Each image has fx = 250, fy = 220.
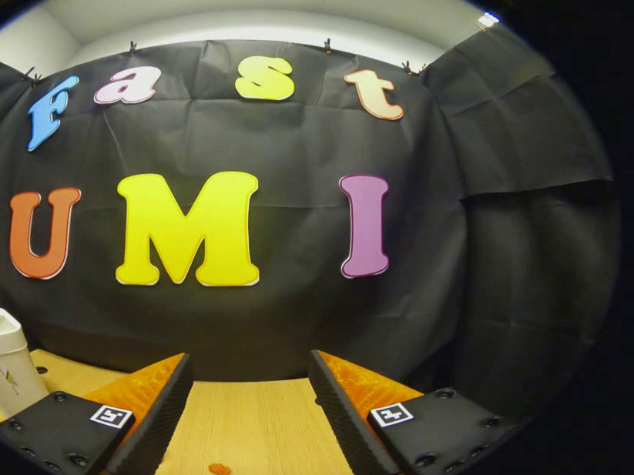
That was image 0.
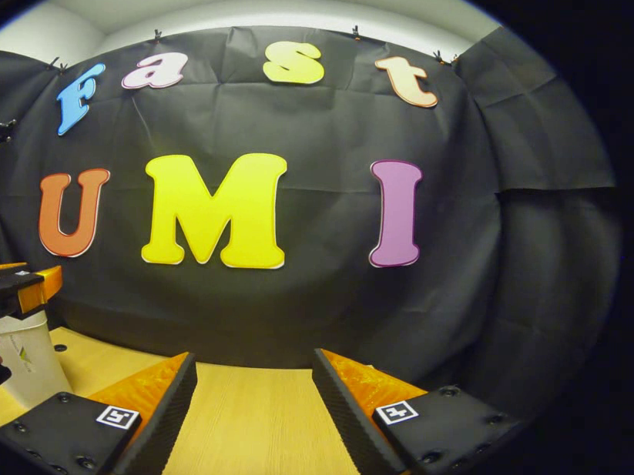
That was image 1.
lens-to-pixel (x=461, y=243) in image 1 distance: 682 mm.
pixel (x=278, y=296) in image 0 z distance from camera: 571 mm.
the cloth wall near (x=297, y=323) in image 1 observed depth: 590 mm.
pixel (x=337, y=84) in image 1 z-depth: 625 mm.
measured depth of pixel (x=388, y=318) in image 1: 639 mm.
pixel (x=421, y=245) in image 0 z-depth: 743 mm.
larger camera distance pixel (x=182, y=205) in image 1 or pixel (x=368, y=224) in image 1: Pixel (x=368, y=224) in image 1.
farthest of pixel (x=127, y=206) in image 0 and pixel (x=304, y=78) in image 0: Pixel (x=304, y=78) in image 0.
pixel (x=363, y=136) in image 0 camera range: 713 mm.
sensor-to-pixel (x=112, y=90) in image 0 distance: 439 mm.
